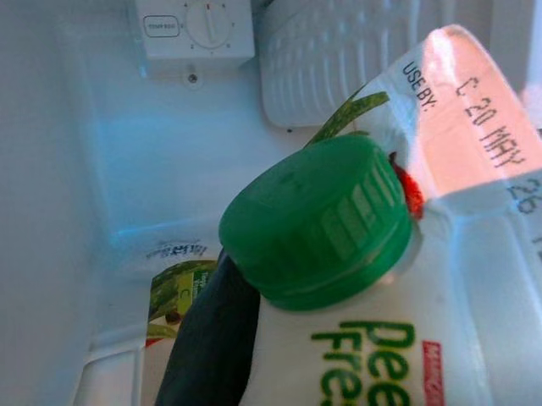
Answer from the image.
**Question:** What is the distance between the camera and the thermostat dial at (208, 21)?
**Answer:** 257 millimetres.

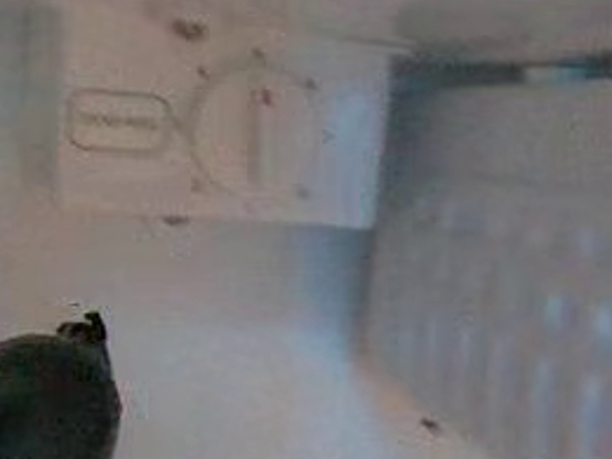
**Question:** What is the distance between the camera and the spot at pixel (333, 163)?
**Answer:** 262 millimetres.

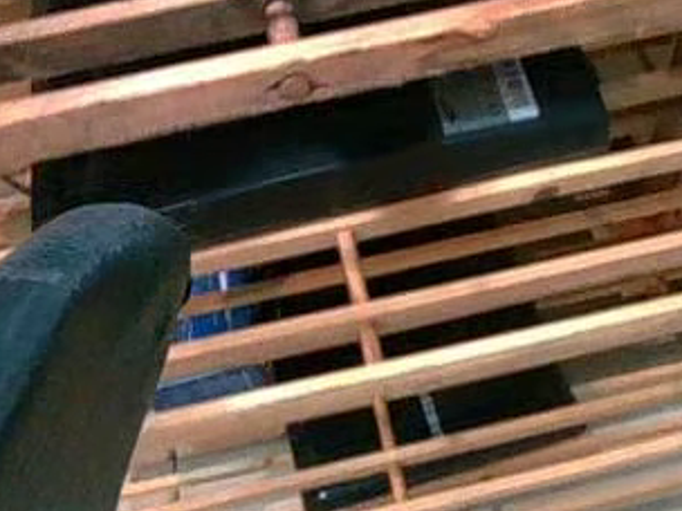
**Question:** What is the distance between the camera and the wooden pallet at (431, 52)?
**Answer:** 221 millimetres.

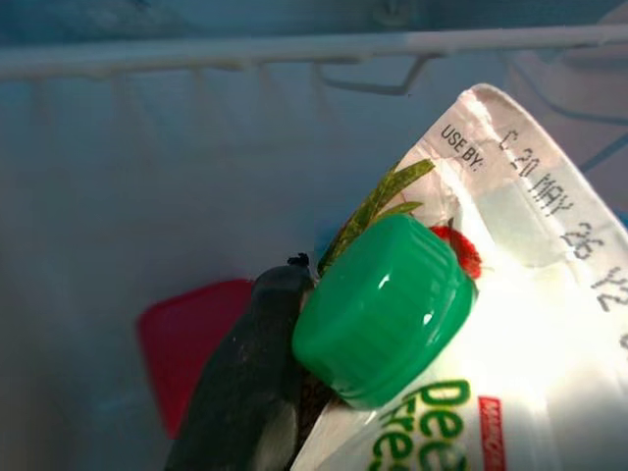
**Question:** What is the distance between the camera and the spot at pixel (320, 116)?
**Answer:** 229 millimetres.

